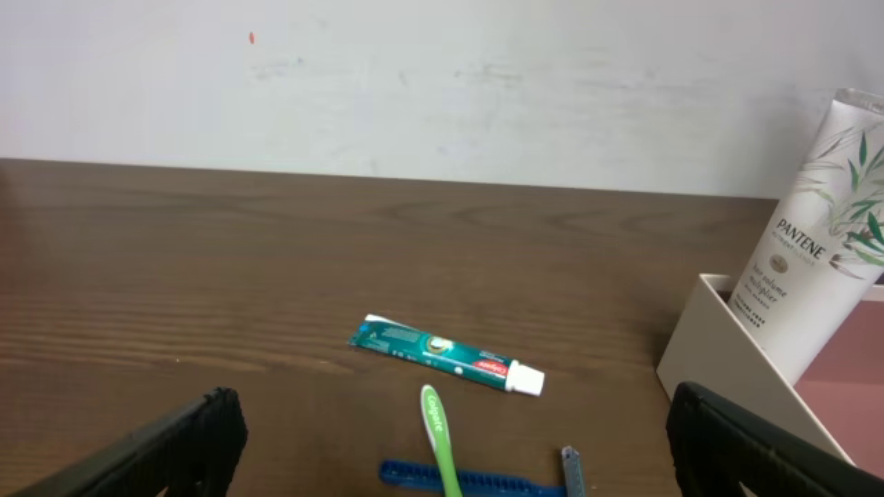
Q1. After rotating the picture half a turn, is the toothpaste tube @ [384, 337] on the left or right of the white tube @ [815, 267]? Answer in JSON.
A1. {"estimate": "right"}

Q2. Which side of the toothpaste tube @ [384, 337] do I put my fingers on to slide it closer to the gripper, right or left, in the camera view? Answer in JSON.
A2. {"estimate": "left"}

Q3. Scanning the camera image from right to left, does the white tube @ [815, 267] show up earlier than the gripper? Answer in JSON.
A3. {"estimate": "yes"}

